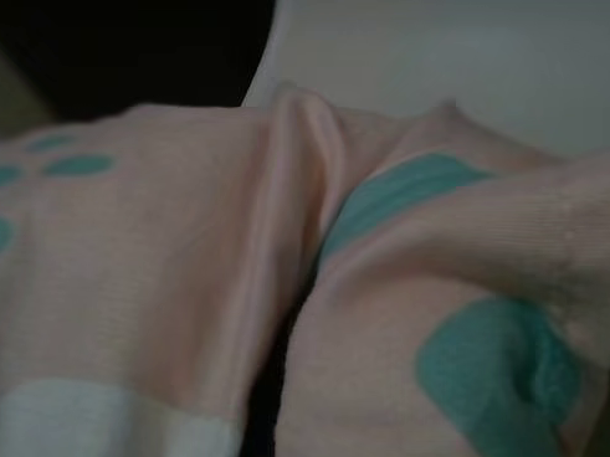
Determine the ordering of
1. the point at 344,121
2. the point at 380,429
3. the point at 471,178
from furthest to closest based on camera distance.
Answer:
1. the point at 344,121
2. the point at 471,178
3. the point at 380,429

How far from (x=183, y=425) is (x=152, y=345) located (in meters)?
0.012

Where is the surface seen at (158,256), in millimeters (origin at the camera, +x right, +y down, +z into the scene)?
(-22, 4, 77)

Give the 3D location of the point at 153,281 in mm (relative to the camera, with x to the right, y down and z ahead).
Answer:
(-22, 8, 74)

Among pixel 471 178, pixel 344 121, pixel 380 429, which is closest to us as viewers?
pixel 380 429

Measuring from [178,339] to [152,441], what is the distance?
0.046ft

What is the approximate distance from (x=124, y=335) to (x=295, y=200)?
0.118 ft

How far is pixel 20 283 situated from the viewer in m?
0.075

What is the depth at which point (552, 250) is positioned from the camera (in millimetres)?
64

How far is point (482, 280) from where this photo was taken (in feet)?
0.219

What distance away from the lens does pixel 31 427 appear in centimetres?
6.6

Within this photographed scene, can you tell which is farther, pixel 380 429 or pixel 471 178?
pixel 471 178

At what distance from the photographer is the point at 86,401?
66 mm

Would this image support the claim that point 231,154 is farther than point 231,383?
Yes

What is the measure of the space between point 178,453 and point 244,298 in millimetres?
24

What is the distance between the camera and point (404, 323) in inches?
2.52

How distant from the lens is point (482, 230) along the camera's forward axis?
6.6 centimetres

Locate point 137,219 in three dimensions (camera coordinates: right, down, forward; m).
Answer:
(-0.027, -0.001, 0.080)

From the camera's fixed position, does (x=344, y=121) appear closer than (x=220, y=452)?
No

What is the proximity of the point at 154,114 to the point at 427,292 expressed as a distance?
74 millimetres

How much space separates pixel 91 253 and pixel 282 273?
0.030m

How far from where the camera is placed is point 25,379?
0.068 meters

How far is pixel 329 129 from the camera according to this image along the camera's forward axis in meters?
0.103
